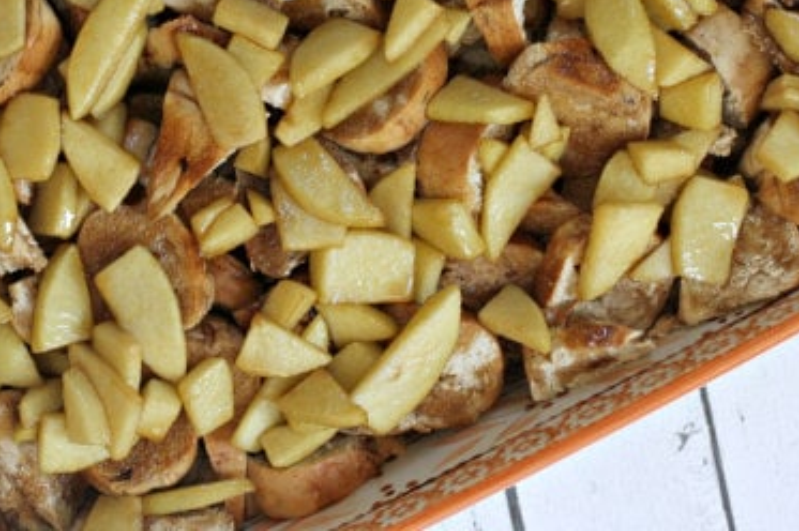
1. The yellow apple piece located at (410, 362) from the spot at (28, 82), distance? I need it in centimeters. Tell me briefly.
15.4 cm or so.
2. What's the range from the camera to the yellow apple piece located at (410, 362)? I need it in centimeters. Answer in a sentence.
Its depth is about 68.0 cm.
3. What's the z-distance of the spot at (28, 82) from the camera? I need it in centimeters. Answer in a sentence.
It's 68.1 cm away.
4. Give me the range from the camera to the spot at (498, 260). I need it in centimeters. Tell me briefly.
Roughly 69.7 cm from the viewpoint.
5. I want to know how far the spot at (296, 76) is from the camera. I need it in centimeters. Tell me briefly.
Estimated at 67.6 cm.
